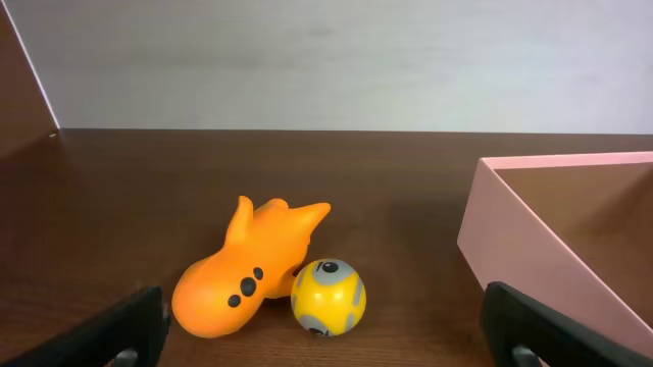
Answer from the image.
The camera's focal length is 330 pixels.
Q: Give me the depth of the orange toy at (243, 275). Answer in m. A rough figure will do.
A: 0.25 m
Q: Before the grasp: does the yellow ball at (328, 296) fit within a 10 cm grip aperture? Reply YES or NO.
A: YES
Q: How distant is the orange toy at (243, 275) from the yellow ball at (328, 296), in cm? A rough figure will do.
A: 7 cm
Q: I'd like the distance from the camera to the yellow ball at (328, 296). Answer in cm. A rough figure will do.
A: 23 cm
